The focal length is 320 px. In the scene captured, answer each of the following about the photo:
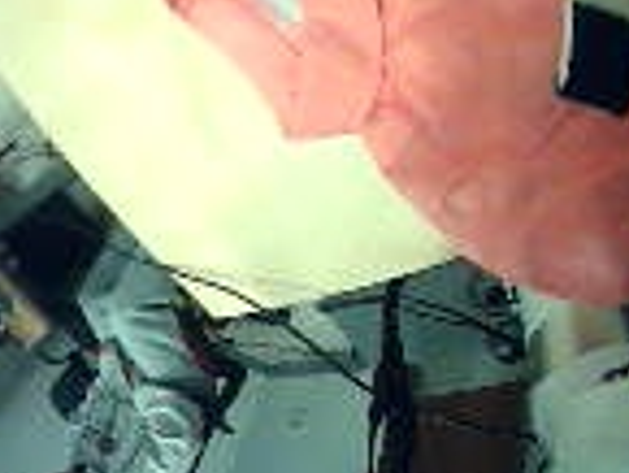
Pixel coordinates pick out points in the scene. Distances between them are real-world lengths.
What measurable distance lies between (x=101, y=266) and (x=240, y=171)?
114.1 centimetres

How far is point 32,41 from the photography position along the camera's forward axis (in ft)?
0.75

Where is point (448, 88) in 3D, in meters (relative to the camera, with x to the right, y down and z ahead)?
(0.088, -0.087, 0.190)

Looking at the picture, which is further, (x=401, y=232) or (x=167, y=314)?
(x=167, y=314)

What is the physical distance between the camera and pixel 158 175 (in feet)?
1.05

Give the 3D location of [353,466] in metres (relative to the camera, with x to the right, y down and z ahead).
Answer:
(0.239, 1.064, 1.395)

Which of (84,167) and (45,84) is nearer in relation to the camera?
(45,84)

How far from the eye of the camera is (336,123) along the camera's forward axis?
22.8cm

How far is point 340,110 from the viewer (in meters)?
0.22

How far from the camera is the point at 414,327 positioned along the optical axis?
2.174 feet

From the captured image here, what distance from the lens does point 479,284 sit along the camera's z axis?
1.732 ft

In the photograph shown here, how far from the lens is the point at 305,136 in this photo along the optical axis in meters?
0.24

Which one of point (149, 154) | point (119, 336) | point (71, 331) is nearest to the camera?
point (149, 154)

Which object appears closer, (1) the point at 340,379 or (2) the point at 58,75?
(2) the point at 58,75

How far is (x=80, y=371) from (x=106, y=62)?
2.07 m

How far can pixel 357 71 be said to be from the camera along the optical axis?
8.28 inches

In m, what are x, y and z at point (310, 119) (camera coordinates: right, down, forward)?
(0.000, -0.085, 0.231)

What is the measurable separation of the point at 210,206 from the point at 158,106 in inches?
4.72

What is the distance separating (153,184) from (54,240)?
1.77 m

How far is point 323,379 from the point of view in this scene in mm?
1893

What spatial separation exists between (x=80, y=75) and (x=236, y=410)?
2210 mm

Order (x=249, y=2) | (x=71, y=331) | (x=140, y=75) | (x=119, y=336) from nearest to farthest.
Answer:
(x=249, y=2)
(x=140, y=75)
(x=119, y=336)
(x=71, y=331)

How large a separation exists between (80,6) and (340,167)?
28.9cm
